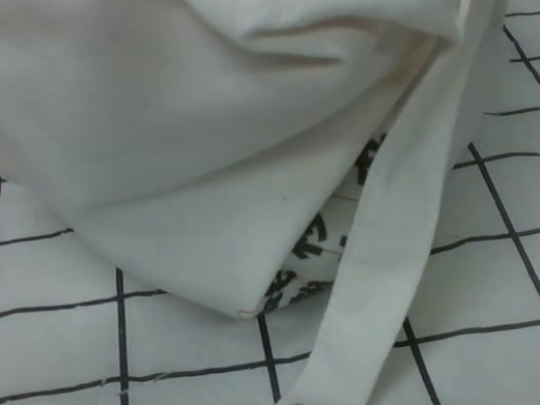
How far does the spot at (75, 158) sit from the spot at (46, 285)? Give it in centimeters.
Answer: My estimate is 9.4cm.
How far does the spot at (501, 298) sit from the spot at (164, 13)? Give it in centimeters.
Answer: My estimate is 16.8cm.
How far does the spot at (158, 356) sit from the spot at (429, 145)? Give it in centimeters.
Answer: My estimate is 11.6cm.
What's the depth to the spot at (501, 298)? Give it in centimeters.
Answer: Roughly 32.0cm.
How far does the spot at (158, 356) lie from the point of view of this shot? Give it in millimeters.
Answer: I'd estimate 310mm.
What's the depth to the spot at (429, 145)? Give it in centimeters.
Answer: Approximately 26.5cm.
